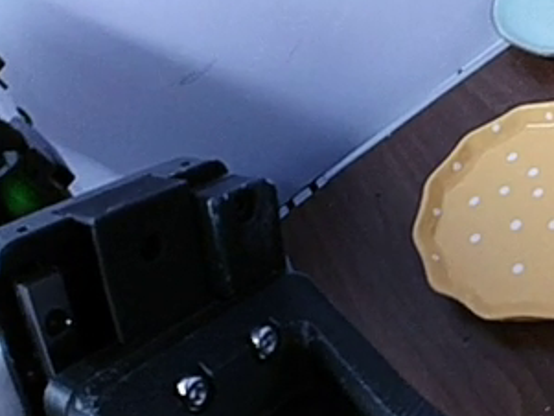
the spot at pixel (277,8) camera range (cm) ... 57.3
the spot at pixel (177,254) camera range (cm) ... 13.4
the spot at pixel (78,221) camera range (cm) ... 12.1
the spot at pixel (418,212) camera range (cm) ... 46.9
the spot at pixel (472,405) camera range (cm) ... 37.3
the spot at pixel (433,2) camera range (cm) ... 60.4
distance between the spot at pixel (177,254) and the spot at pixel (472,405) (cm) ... 30.3
